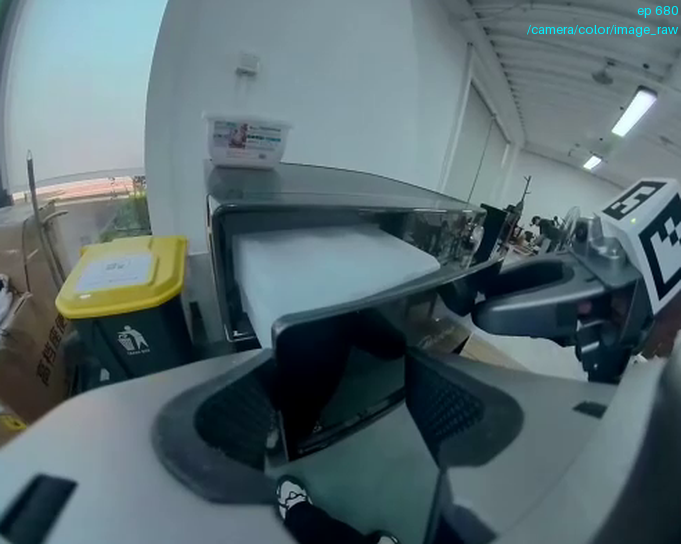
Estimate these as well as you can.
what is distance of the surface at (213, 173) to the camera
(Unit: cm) 25.3 cm.
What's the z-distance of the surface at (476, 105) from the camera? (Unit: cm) 199.5 cm.
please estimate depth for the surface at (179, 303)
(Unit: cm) 50.5 cm.
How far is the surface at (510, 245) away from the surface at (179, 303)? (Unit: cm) 571.6 cm.
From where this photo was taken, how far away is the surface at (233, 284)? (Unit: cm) 17.9 cm.
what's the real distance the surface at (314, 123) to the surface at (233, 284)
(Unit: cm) 100.6 cm.
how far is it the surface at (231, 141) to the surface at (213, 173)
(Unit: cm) 9.2 cm.
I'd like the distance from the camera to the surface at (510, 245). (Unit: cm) 406.8 cm.
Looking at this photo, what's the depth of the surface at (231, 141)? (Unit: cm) 29.3 cm.
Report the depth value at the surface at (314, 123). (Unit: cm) 86.4 cm.
